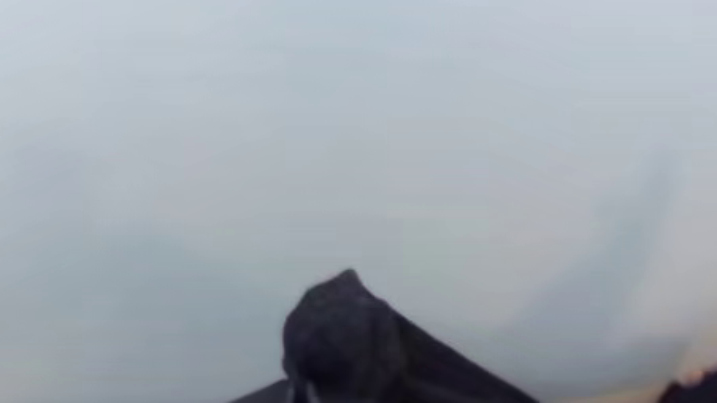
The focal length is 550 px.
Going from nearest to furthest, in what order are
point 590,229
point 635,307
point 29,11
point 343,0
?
point 29,11 → point 343,0 → point 590,229 → point 635,307

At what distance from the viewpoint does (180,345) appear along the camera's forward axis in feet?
1.66

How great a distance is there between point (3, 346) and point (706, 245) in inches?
36.73

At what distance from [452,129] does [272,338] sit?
0.27 metres

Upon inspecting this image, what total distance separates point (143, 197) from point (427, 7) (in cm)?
28.0

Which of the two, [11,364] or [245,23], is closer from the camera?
[245,23]

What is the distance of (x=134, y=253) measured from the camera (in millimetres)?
446

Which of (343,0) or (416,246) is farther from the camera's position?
(416,246)

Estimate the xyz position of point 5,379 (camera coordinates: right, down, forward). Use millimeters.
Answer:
(-359, 178, 454)

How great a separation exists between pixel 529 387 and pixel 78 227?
61.8cm

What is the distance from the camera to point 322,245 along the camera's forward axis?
503 mm

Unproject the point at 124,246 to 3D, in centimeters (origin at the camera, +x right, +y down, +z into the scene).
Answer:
(-20.1, 3.7, 44.1)

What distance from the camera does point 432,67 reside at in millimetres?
452

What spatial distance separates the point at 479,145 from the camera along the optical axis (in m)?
0.51

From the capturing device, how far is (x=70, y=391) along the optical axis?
0.49 meters

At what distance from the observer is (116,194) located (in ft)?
1.37

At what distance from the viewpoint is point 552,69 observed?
19.30 inches
